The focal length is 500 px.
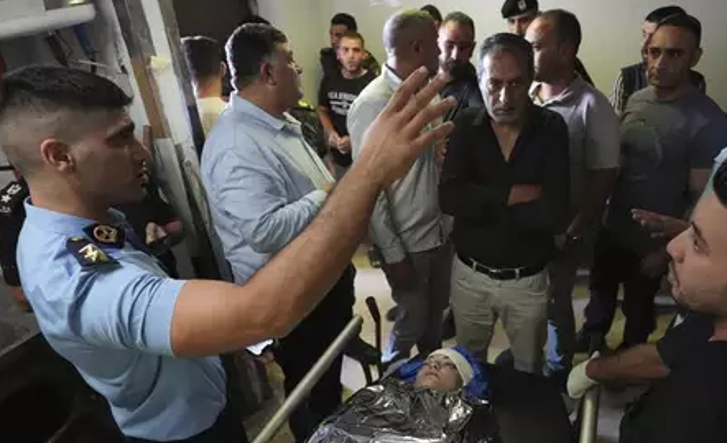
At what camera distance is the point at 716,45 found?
346cm

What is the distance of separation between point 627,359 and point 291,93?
1507 mm

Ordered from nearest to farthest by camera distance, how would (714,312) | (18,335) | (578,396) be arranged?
(714,312) → (578,396) → (18,335)

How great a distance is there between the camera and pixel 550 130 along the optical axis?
1.90 metres

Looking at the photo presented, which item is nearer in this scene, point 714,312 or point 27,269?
point 714,312

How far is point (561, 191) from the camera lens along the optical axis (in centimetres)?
188

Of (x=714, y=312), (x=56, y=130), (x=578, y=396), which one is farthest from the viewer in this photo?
(x=578, y=396)

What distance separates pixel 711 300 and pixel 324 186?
151 centimetres

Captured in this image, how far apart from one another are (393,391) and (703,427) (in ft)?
2.98

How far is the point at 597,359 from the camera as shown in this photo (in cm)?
127

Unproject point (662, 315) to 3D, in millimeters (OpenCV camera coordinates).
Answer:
(1944, 608, 2997)

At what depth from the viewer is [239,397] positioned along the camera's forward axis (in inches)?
101

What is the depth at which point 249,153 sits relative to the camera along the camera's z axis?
5.94 feet

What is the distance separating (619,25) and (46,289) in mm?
4035

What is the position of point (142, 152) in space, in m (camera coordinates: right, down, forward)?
(-0.55, -0.17, 1.35)

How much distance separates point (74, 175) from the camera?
3.94 feet

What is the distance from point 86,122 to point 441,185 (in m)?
1.23

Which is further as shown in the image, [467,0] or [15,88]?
[467,0]

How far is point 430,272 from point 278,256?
5.30 feet

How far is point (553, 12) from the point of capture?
7.91 feet

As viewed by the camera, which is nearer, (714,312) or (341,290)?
(714,312)

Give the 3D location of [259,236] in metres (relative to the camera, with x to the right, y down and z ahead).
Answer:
(-0.35, 0.06, 1.76)

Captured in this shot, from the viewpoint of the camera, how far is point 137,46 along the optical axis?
8.25ft
